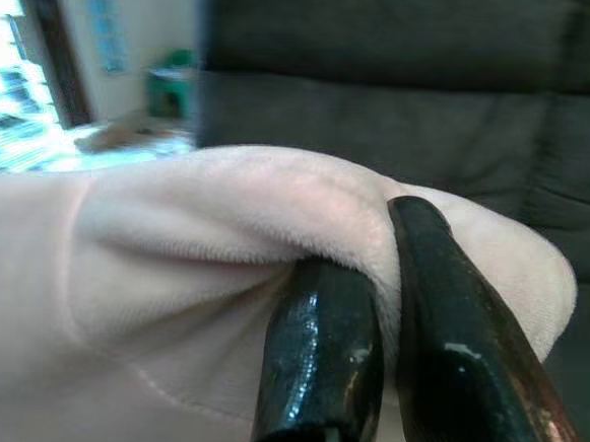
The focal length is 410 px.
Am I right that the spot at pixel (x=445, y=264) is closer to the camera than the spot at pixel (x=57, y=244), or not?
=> Yes.
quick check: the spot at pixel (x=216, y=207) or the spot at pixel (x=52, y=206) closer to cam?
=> The spot at pixel (x=216, y=207).
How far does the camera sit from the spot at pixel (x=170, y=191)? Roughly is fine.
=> 0.08 meters.
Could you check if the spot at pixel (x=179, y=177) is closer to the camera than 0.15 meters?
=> Yes.
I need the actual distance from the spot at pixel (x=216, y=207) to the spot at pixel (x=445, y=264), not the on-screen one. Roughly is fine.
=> 0.04 meters.
